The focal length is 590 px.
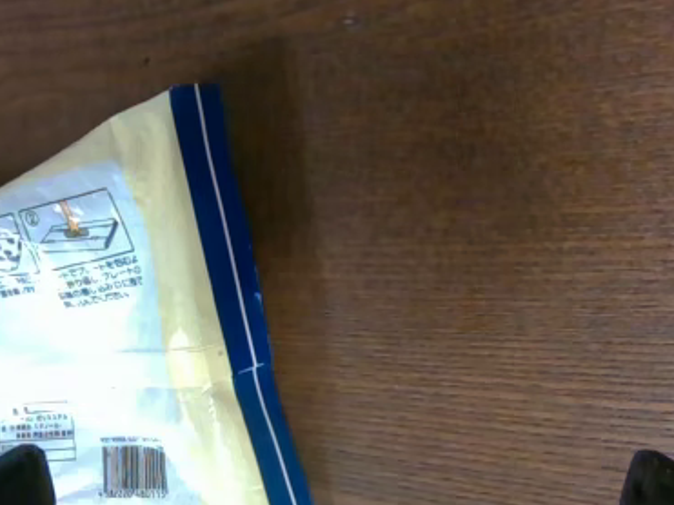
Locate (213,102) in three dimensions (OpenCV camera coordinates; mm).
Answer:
(-33, -40, 158)

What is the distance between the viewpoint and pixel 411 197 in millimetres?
156

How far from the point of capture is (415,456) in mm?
166

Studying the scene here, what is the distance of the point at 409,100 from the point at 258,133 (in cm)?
4.5

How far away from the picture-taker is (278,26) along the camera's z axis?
0.163 m

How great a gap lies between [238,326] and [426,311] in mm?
52

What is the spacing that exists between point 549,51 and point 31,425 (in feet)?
0.634

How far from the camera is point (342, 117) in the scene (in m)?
0.160

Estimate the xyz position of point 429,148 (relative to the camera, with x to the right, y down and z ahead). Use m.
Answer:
(0.024, -0.027, 0.152)

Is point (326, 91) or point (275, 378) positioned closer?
point (326, 91)

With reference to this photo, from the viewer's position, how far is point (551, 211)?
0.466 ft

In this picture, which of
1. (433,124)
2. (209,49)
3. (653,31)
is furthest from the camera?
(209,49)

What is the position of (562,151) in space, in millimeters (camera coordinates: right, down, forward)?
(53, -24, 139)

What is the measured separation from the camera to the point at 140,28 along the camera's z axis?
0.182 m

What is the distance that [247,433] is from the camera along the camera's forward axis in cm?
16.7

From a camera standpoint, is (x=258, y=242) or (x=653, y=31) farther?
(x=258, y=242)

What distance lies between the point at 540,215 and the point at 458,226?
0.066ft

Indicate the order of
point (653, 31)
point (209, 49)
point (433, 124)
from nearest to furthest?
1. point (653, 31)
2. point (433, 124)
3. point (209, 49)

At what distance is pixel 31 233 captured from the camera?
0.564 feet

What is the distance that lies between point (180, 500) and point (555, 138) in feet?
0.471

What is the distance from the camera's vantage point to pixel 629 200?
135mm

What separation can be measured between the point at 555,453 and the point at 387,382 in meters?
0.047
